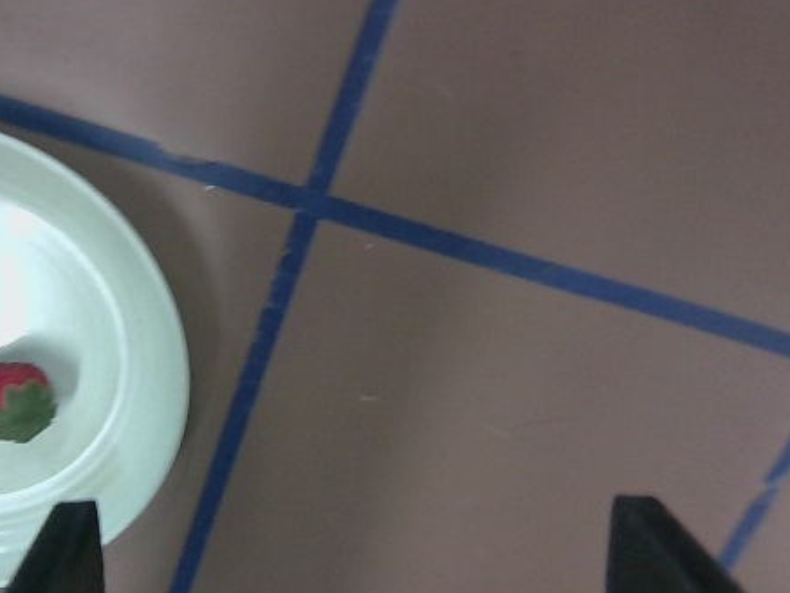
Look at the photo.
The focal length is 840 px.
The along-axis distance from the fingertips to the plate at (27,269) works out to 18.1 centimetres.
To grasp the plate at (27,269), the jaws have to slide left.
